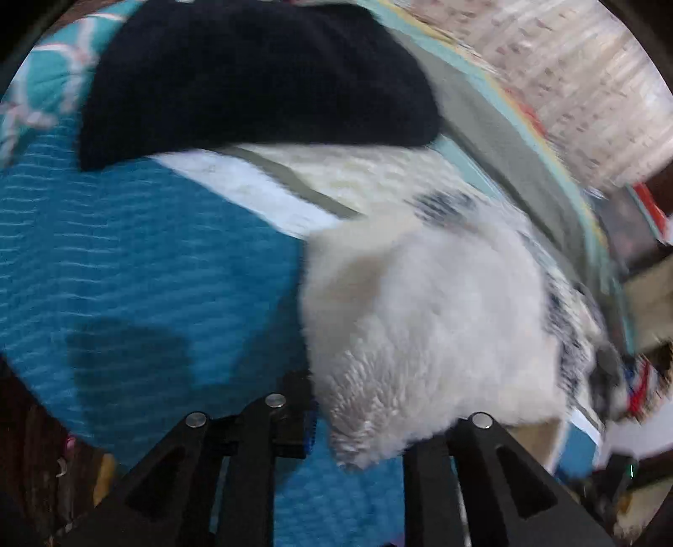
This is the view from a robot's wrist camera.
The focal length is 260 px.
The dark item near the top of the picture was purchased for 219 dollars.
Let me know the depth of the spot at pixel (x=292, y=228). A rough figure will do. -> 178 millimeters.
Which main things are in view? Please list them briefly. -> Gripper, white fluffy item, blue cover, dark fabric
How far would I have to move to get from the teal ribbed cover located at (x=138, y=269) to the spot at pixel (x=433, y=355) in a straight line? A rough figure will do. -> 154 millimeters.
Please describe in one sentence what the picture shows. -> A black two-fingered gripper is positioned at a fluffy white item above a blue ribbed cover, with a dark piece of fabric and other patterned textiles nearby.
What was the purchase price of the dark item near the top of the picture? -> 219 dollars
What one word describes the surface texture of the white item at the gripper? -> Fluffy
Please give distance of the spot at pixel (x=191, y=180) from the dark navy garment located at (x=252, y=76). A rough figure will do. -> 98 millimeters.
